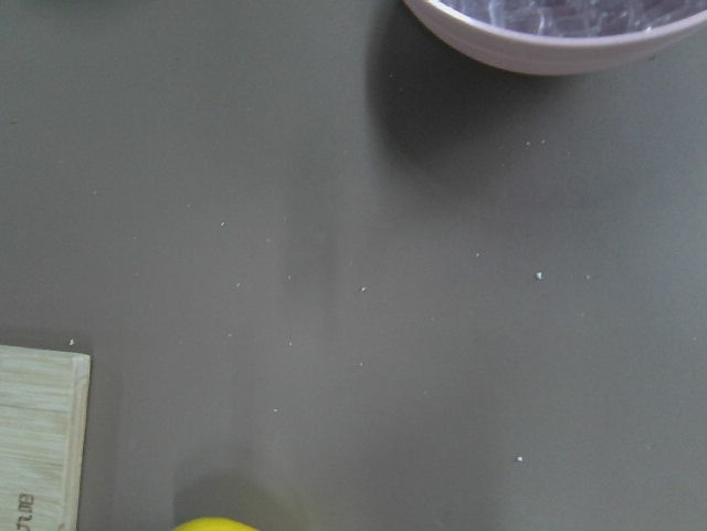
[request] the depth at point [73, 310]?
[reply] around 334 mm
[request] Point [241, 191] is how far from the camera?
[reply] around 319 mm
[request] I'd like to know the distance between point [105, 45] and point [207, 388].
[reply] around 239 mm
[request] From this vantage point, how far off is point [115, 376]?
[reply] around 325 mm
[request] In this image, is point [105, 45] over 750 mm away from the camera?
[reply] nope
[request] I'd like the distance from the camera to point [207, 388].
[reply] around 314 mm
